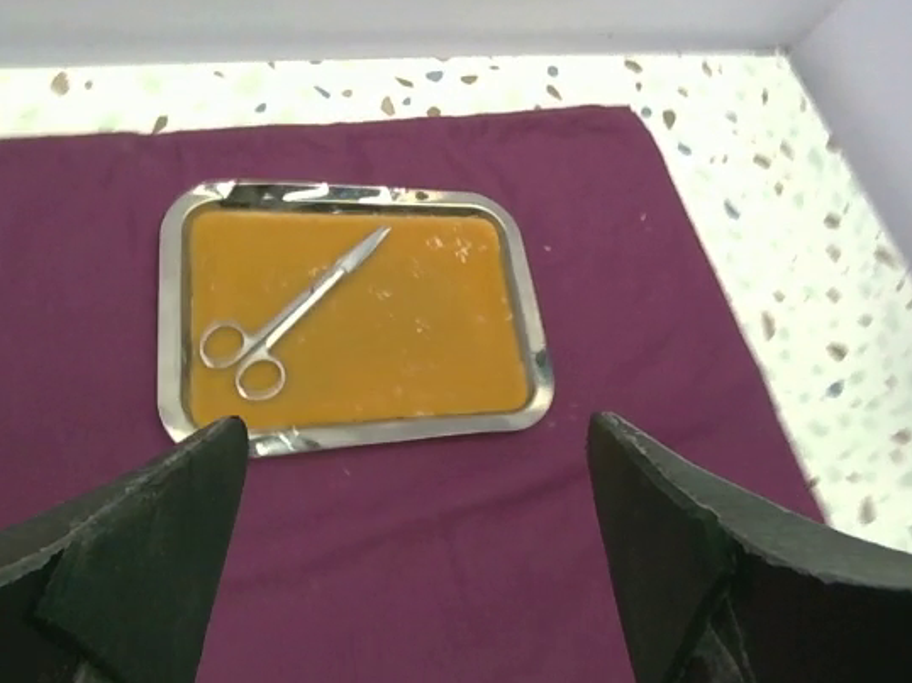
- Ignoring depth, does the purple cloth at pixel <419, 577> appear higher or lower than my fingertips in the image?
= lower
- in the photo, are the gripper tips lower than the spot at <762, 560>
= no
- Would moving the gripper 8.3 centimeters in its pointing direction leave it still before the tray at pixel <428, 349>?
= yes
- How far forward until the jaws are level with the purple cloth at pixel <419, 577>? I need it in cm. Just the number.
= 6.6
